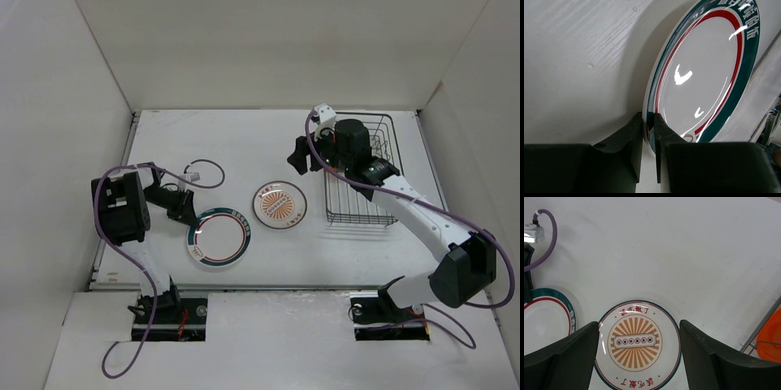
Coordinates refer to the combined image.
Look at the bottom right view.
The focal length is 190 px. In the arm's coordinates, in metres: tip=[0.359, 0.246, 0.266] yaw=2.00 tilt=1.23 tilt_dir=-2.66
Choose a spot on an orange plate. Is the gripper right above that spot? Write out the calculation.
Orange plate: pixel (779, 337)
Going straight down, the gripper lands at: (661, 351)
Offset right in the picture: about 0.191 m
Offset up in the picture: about 0.012 m
Picture right, in the arm's axes = (cos(yaw), sin(yaw)) = (cos(2.00), sin(2.00)) = (-0.416, 0.909)
Picture up, in the arm's axes = (-sin(yaw), cos(yaw)) = (-0.909, -0.416)
Move = offset right * picture right + offset up * picture up = 0.191 * (-0.416, 0.909) + 0.012 * (-0.909, -0.416) = (-0.090, 0.169) m
Target = tip + move = (0.359, 0.246) + (-0.090, 0.169) = (0.269, 0.415) m
Length of the move = sqrt((-0.090)^2 + 0.169^2) = 0.191 m
Lined up (within 0.02 m)? 0.191 >= 0.02, so no
